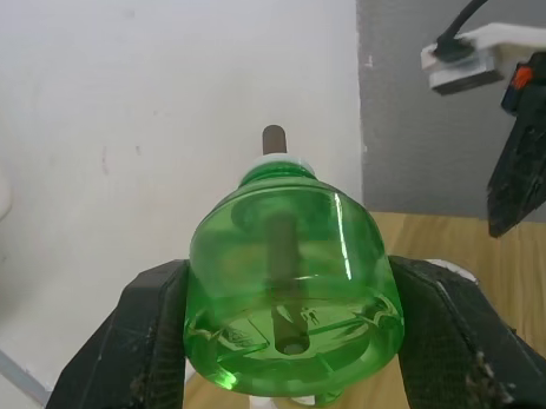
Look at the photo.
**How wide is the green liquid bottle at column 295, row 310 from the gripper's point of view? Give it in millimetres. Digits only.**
38

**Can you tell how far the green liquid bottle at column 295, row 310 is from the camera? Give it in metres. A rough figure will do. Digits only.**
0.08

